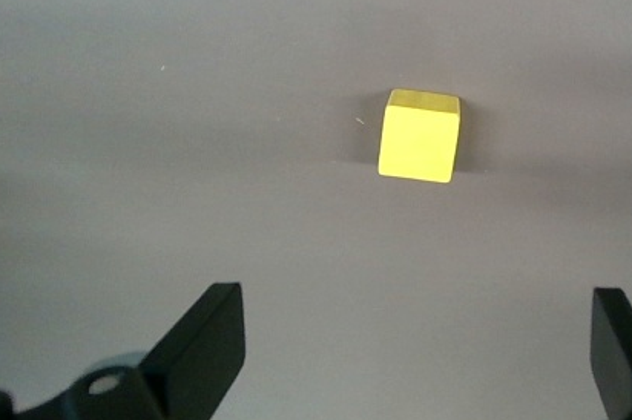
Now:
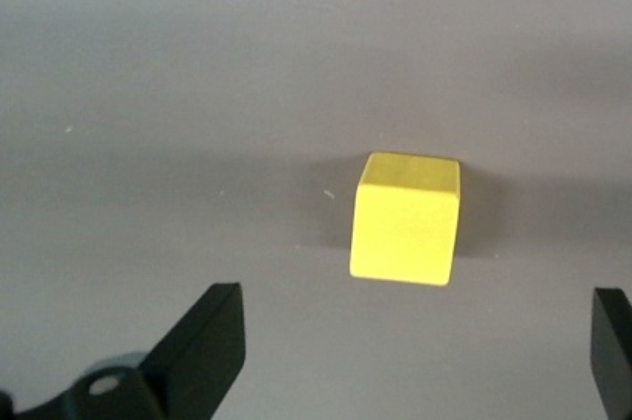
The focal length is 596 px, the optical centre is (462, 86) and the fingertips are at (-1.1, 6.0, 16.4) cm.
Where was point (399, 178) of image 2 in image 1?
[415, 104]
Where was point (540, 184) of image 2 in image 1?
[521, 116]
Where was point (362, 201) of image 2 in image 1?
[389, 116]
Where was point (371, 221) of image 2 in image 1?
[395, 134]
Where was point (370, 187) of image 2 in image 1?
[395, 107]
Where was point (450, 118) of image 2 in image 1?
[453, 64]
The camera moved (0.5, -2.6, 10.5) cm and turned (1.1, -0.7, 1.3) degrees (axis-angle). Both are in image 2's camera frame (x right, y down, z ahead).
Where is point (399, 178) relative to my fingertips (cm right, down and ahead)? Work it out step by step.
Same point in image 1: (415, 104)
Lens distortion: small
Corrected for the turn = (415, 104) rotated by (-1.1, 0.7, -1.3) degrees = (423, 116)
Disparity in y = 116 - 178 = -62 px
Pixels from centre = 116 - 86 = 30 px
Depth = (focal length × move down - pixels from centre × move ahead) / disparity = (596 × (-2.6) - 30 × 10.5) / (-62) = (-1549.6 - 315) / (-62) = -1864.6 / (-62) = 30.1 cm
Right of the camera = (x - centre x) × depth / focal length = (399 - 462) × 30.1 / 596 = -3.2 cm
Down from the camera = (y - centre y) × depth / focal length = (178 - 86) × 30.1 / 596 = 4.6 cm
From the fingertips = (right, down, depth) - fingertips = (-3.2, 4.6, 30.1) - (-1.1, 6.0, 16.4) = (-2.1, -1.4, 13.7) cm
Would the fingertips close on that exact spot? no
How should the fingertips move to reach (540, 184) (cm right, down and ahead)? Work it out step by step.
Same point in image 1: (521, 116)
Lens distortion: small
Corrected for the turn = (521, 116) rotated by (-1.1, 0.7, -1.3) degrees = (529, 126)
Disparity in y = 126 - 184 = -58 px
Pixels from centre = 126 - 86 = 40 px
Depth = (focal length × move down - pixels from centre × move ahead) / disparity = (596 × (-2.6) - 40 × 10.5) / (-58) = (-1549.6 - 420) / (-58) = -1969.6 / (-58) = 34.0 cm
Right of the camera = (x - centre x) × depth / focal length = (540 - 462) × 34.0 / 596 = 4.4 cm
Down from the camera = (y - centre y) × depth / focal length = (184 - 86) × 34.0 / 596 = 5.6 cm
From the fingertips = (right, down, depth) - fingertips = (4.4, 5.6, 34.0) - (-1.1, 6.0, 16.4) = (5.5, -0.4, 17.6) cm
Would the fingertips close on that exact spot? no
